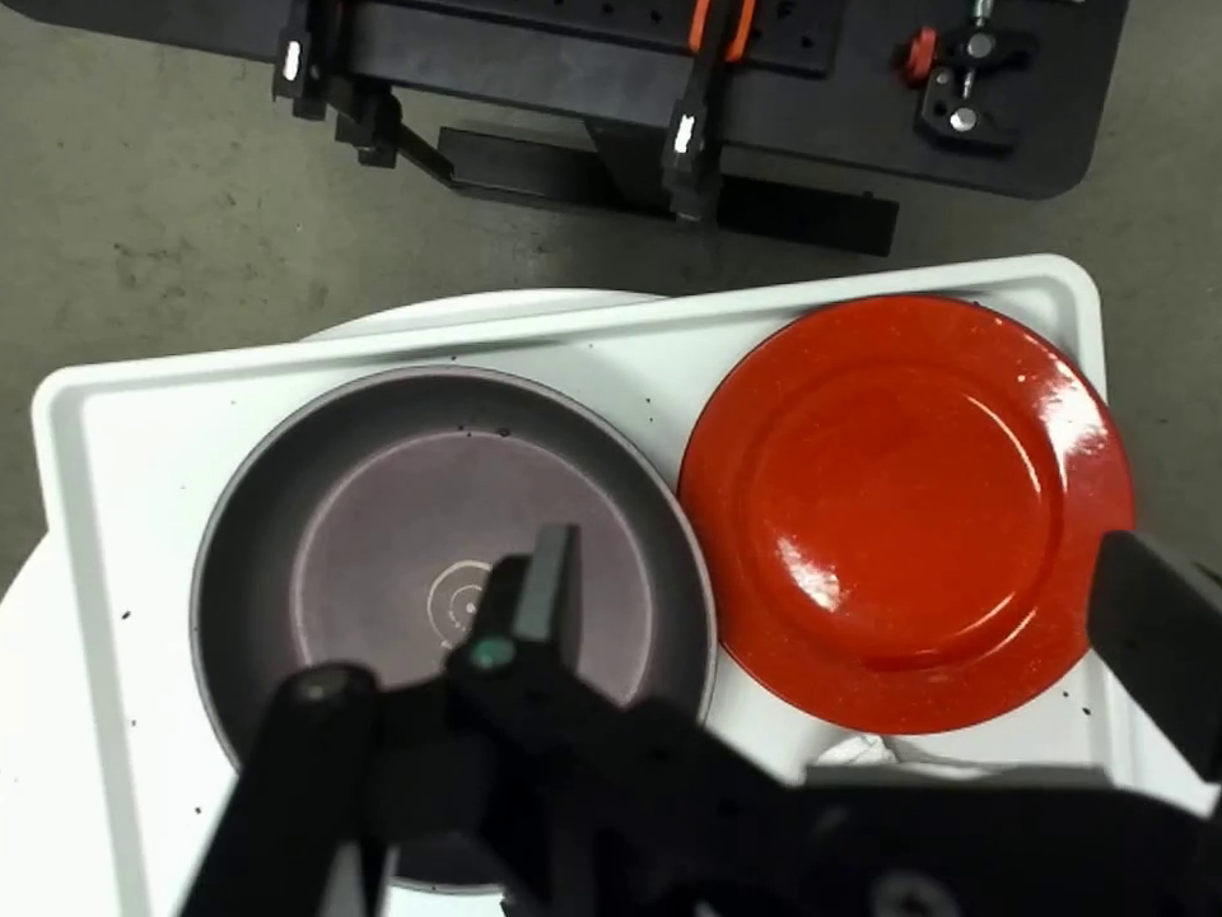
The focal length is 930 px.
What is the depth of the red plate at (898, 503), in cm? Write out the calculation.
Actual span ≈ 25.3 cm
Edges: (850, 300), (975, 724)
Span in pixels = sqrt((975 - 850)^2 + (724 - 300)^2) = 442 px
Distance from the camera = focal length * actual span / span in pixels = 930 * 25.3 / 442 = 53.2 cm
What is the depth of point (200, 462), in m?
0.605
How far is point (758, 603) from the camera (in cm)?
55.4
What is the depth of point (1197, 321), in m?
1.210
